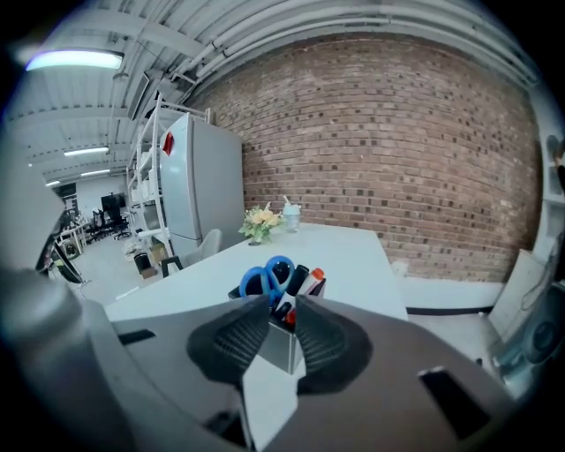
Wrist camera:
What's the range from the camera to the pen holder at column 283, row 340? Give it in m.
0.102 meters

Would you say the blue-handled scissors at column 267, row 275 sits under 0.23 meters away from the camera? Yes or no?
yes

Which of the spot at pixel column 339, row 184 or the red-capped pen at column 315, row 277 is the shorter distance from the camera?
the red-capped pen at column 315, row 277

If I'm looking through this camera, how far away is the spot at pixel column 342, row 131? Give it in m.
0.787 meters

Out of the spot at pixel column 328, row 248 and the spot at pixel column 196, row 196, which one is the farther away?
the spot at pixel column 196, row 196

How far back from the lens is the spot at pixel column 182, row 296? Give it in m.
0.261 meters

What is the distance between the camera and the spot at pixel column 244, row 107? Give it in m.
1.038 meters

